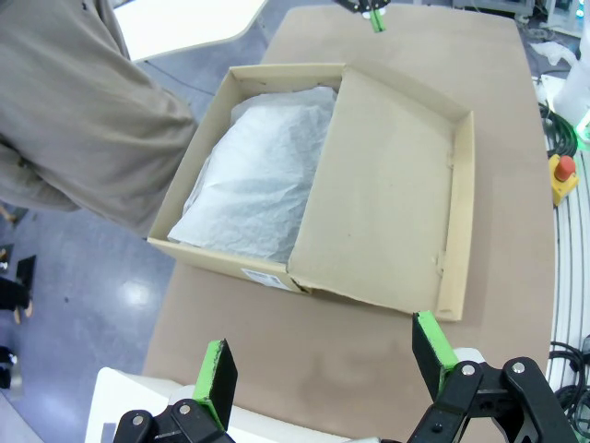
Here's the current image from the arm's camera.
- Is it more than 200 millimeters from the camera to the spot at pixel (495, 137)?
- Yes
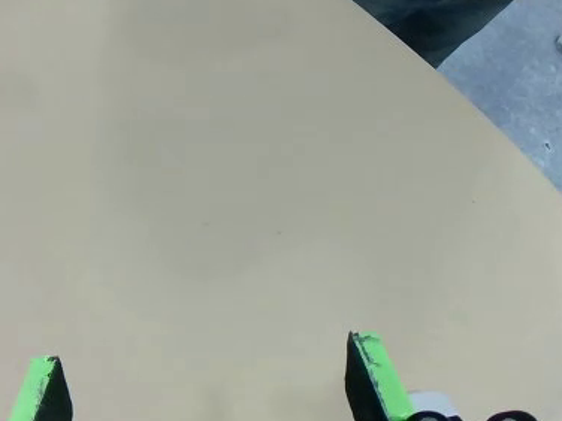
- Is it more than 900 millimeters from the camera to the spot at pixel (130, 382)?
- No
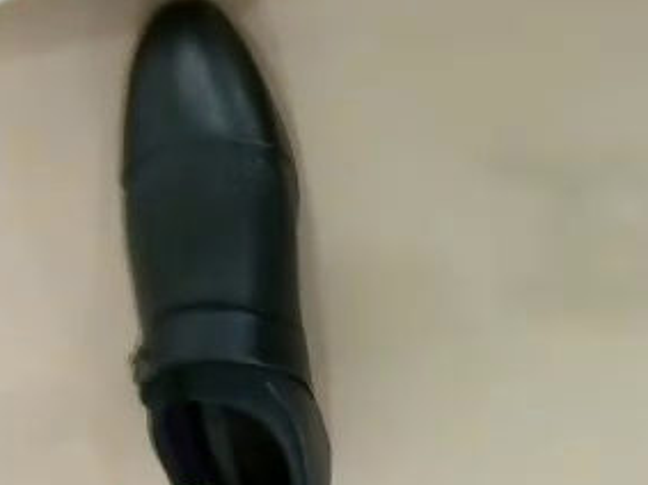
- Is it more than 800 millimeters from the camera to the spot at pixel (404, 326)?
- No
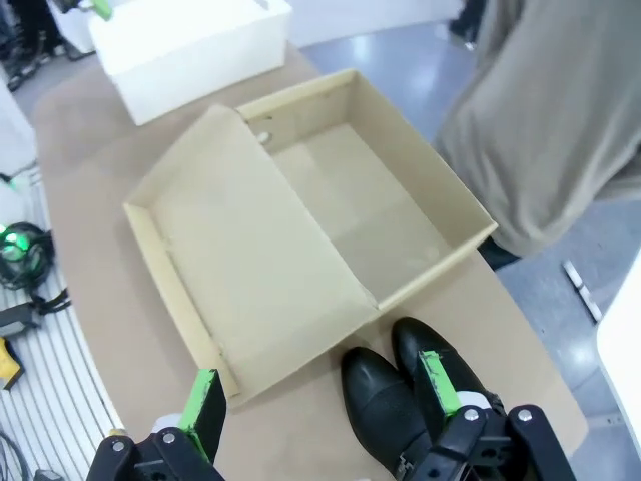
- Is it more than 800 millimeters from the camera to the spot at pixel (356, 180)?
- No
